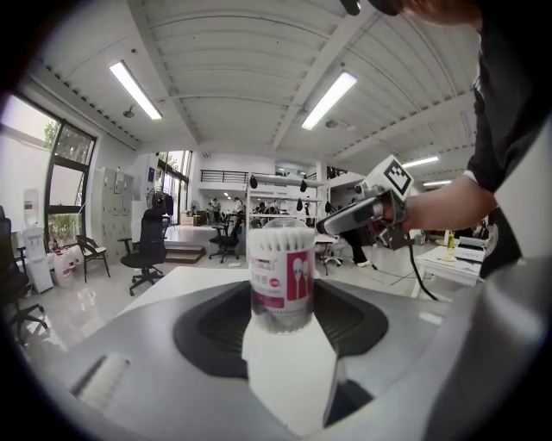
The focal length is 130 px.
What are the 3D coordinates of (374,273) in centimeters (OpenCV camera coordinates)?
(185.5, 103.8, 205.3)

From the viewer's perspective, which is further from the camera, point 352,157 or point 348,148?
point 352,157

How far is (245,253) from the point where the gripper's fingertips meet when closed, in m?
3.243

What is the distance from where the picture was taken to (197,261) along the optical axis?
236.1 cm

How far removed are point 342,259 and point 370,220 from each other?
119.29 inches

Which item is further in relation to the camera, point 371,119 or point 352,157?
point 352,157

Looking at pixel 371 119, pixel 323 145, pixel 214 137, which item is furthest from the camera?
pixel 323 145

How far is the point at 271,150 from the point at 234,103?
1573 mm

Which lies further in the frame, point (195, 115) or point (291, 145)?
point (291, 145)

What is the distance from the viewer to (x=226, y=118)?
2.070 meters

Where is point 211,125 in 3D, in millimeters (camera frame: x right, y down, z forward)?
(-1409, -2011, 2227)

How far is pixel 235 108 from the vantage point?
6.011 ft

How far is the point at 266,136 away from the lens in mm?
2813

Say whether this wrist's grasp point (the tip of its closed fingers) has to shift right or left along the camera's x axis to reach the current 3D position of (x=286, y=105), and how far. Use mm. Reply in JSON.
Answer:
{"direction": "right", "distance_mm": 138}

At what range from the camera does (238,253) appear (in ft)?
10.171

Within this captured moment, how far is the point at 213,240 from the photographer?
100.48 inches

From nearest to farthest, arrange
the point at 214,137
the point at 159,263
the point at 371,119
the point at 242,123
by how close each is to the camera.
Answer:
the point at 159,263 → the point at 371,119 → the point at 242,123 → the point at 214,137

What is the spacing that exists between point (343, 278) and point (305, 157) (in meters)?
3.119

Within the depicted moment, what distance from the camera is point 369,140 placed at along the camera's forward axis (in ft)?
7.679

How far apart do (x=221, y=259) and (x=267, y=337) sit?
2727 millimetres

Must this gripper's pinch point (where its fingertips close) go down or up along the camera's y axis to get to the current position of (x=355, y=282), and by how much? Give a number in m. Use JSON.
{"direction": "down", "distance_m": 0.974}

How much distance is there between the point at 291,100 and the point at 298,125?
0.702 metres

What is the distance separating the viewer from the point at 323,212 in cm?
327.4

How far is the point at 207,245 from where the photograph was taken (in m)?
3.088

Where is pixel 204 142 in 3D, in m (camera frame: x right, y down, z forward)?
(-1.824, -1.928, 2.711)

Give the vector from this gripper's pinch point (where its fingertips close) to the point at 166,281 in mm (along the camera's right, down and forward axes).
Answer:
(-487, 212, 313)

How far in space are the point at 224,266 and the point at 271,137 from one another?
3.082 m
